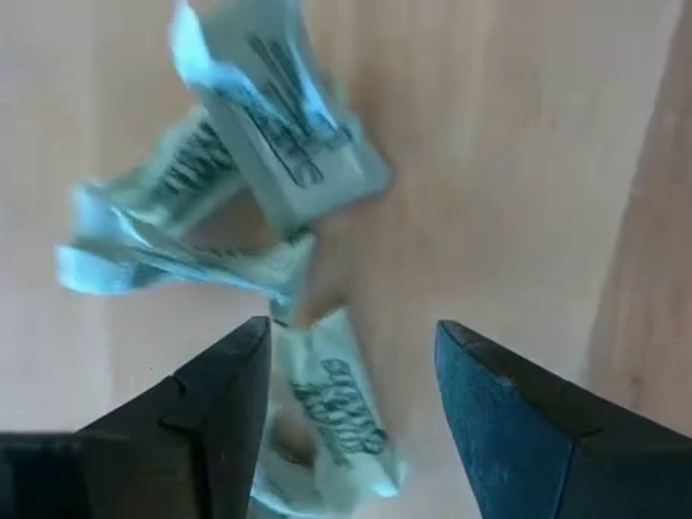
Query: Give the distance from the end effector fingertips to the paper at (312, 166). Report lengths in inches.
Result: 1.7 in.
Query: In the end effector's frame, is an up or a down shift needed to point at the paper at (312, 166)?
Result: Up.
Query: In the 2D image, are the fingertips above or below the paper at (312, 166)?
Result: Below.
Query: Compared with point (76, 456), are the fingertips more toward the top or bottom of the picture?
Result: Top.
